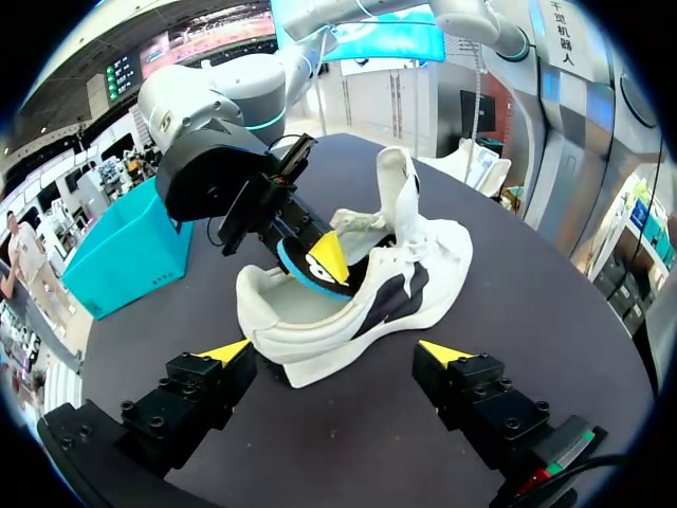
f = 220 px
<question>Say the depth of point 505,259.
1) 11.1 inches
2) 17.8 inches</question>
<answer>1) 11.1 inches</answer>
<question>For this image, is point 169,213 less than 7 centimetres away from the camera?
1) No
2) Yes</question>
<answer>1) No</answer>
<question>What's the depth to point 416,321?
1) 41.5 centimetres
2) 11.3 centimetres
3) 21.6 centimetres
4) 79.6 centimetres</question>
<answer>3) 21.6 centimetres</answer>
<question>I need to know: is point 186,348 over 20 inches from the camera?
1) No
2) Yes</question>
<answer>1) No</answer>
